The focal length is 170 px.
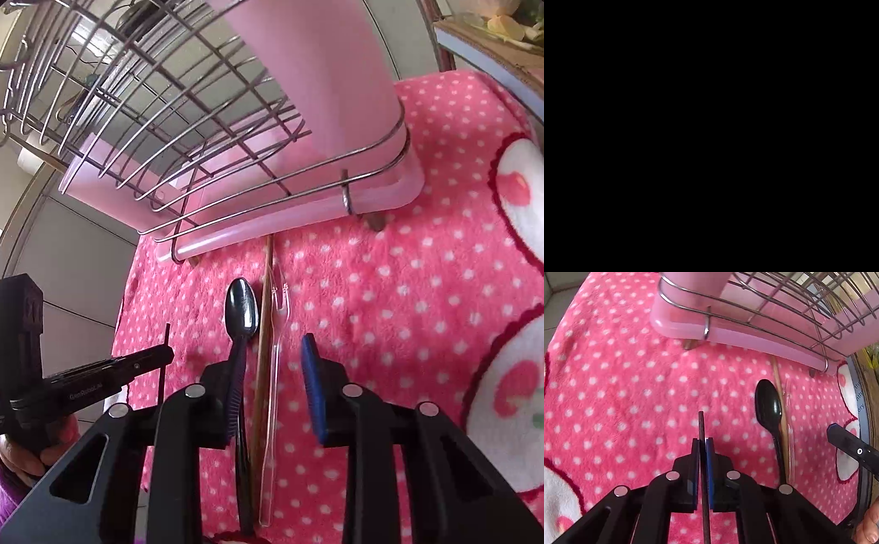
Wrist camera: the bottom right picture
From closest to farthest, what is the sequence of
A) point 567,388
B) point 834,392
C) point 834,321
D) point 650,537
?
1. point 650,537
2. point 567,388
3. point 834,321
4. point 834,392

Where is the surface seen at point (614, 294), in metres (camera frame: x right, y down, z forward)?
(-0.113, -0.133, 0.138)

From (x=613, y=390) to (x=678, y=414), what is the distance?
63 mm

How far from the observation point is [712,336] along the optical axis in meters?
0.138

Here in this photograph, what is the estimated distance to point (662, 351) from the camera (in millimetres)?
152

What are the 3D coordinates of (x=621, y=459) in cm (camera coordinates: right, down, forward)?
(-7.3, 4.3, 11.8)

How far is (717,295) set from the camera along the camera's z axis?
0.389ft

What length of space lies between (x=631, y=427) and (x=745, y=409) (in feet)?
0.362

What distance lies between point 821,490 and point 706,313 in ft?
0.902

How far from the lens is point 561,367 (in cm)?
10.7

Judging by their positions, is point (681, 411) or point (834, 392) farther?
point (834, 392)

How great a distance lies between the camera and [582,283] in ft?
0.398

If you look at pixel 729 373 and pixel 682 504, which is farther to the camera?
pixel 729 373

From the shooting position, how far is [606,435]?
4.59 inches

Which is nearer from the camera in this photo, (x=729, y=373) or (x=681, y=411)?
(x=681, y=411)

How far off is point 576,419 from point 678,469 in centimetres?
10.1

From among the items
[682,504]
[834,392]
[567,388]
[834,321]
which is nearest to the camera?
[682,504]

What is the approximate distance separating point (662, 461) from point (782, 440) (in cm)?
12.8

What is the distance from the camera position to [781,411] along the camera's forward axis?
0.562ft

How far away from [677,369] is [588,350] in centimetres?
9.3

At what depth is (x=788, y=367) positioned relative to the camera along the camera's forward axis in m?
0.207

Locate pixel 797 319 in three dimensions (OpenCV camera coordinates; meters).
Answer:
(0.120, -0.120, 0.184)

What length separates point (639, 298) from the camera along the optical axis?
150 mm
